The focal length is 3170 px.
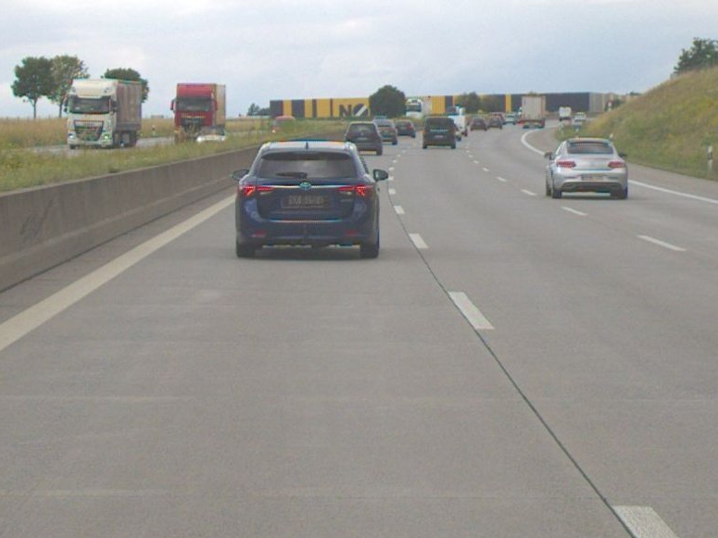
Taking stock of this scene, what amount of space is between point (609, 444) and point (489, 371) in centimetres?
496

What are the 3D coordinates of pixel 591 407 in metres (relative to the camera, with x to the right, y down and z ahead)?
(1.32, 0.78, 18.09)

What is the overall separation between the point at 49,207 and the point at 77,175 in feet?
19.3

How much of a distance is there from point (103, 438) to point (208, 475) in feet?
6.07

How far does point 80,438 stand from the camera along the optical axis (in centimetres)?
1605

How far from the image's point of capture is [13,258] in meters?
30.0

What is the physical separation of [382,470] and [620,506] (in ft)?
5.18

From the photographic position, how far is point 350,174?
3723 centimetres

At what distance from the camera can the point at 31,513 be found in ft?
41.9

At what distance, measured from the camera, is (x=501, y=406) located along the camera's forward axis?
18.1 meters

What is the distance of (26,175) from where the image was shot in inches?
1368

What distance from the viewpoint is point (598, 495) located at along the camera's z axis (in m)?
13.6

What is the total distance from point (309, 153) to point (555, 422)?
2002 cm

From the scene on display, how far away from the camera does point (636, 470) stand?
576 inches

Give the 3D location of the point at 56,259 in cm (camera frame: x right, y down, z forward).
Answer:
(-320, -10, 3360)

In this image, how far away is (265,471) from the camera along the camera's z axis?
47.3ft

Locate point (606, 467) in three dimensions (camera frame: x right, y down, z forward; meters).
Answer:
(1.15, 0.92, 14.82)
